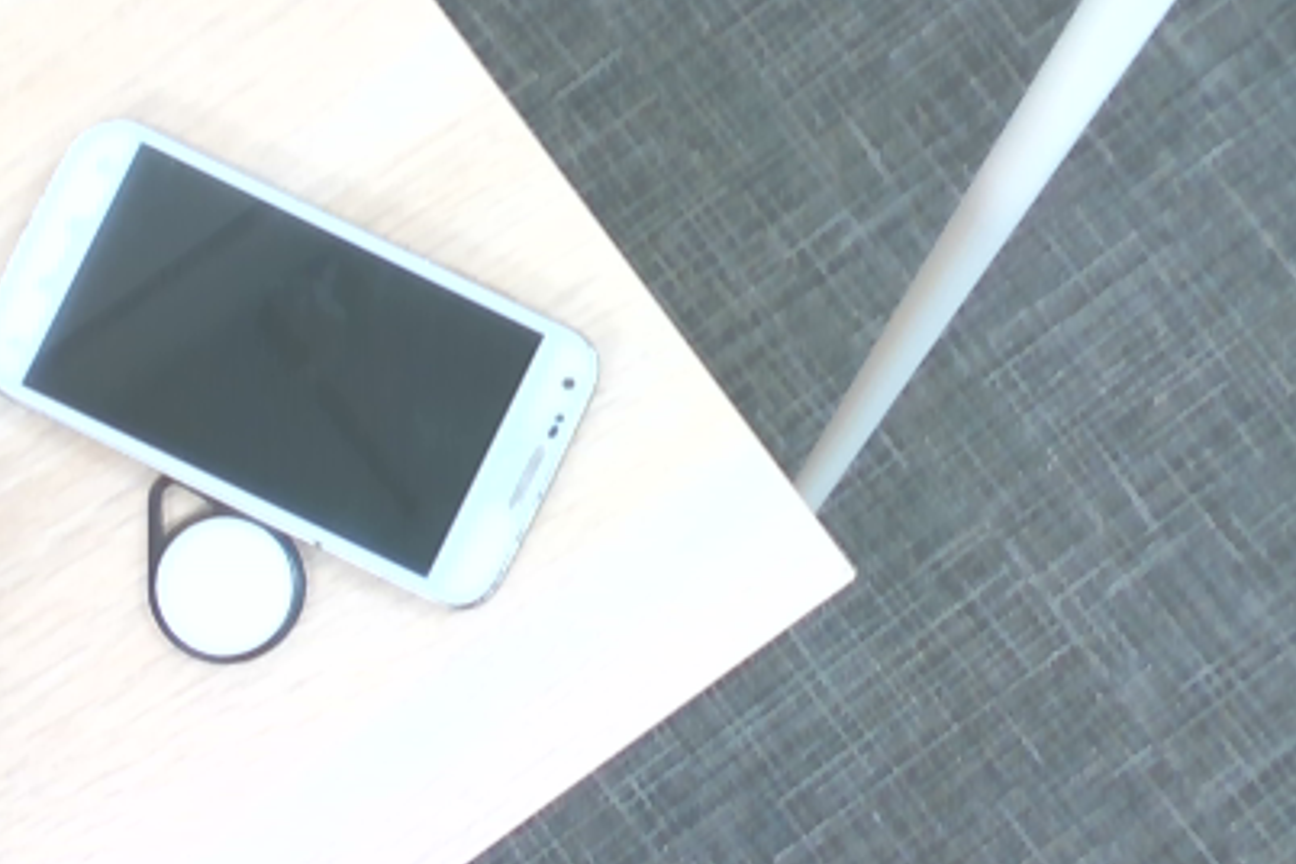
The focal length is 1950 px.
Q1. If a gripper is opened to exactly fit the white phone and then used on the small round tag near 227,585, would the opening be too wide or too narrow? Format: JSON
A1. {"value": "too wide"}

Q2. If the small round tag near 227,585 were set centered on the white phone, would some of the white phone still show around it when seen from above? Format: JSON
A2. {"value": "yes"}

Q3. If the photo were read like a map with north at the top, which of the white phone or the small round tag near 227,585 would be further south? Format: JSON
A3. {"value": "the small round tag"}

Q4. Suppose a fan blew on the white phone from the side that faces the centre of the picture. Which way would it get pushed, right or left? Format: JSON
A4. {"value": "left"}

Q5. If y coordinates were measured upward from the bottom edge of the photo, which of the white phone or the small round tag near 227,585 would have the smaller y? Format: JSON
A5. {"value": "the small round tag"}

